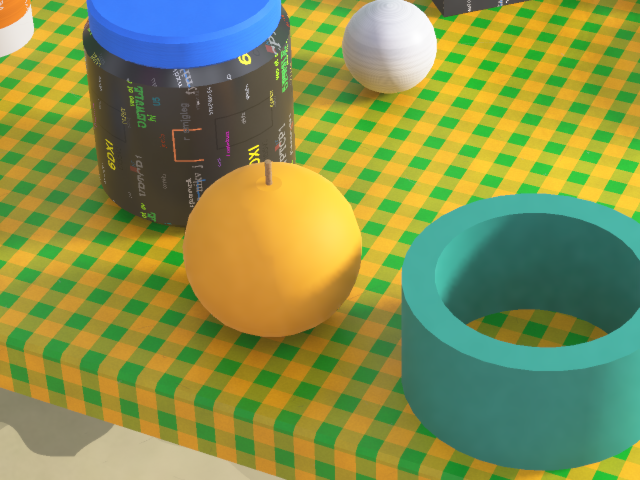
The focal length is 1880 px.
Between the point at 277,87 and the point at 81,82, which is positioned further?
the point at 81,82

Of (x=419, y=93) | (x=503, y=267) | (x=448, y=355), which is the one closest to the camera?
(x=448, y=355)

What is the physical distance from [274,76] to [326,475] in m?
0.165

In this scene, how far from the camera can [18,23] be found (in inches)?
34.96

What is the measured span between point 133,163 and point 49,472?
105.5cm

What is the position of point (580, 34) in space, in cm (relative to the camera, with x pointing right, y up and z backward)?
(12.4, 9.8, -89.2)

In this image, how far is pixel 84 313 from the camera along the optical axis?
74.3 cm

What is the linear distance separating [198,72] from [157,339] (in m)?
0.105

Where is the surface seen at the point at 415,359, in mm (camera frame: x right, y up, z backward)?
(34, -43, -676)

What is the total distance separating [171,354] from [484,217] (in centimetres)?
13.1

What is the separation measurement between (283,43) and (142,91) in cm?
6.1

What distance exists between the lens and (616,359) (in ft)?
2.109

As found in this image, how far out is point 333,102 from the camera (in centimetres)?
85.3

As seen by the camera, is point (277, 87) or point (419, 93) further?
point (419, 93)

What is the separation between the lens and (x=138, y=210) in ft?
2.555

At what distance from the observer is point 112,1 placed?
74.6 centimetres

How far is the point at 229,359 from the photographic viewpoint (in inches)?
28.32

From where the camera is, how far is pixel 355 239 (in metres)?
0.709

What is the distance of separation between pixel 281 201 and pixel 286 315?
0.042 meters

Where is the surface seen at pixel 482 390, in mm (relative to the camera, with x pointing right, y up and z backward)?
(56, -52, -652)

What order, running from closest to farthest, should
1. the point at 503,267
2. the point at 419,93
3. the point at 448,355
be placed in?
the point at 448,355, the point at 503,267, the point at 419,93

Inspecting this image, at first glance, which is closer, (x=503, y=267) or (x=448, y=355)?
(x=448, y=355)

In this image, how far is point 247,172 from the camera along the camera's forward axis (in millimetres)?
710
